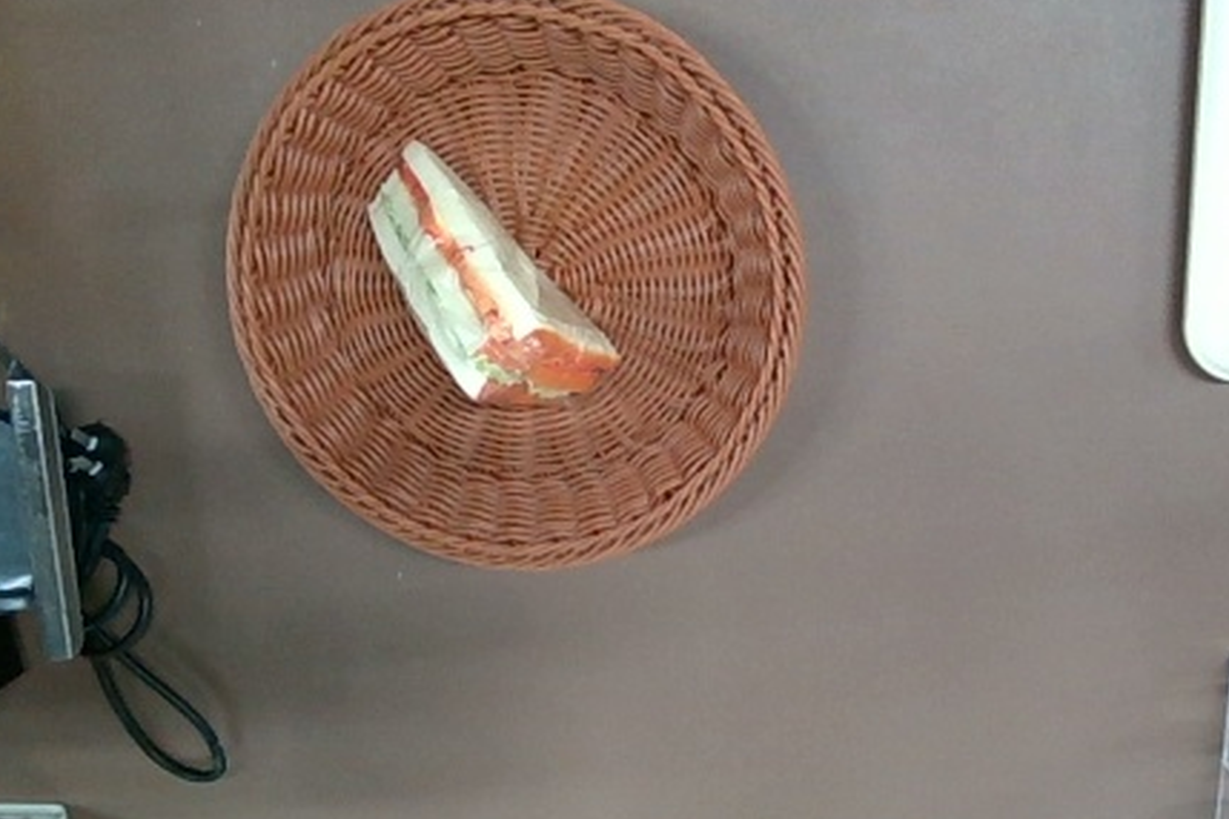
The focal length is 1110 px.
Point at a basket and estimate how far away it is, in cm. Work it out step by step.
Location: (671, 370)
Edge pixels: (227, 274), (803, 274)
Apparent size = 803 - 227 = 576 px
Real size ~ 29.1 cm
Depth = focal length * real size / apparent size = 1110 * 29.1 / 576 = 56.1 cm
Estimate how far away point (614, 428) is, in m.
0.622
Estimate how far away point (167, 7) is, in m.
0.574
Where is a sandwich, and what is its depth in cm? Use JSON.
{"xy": [479, 284], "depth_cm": 50.8}
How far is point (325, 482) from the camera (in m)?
0.591
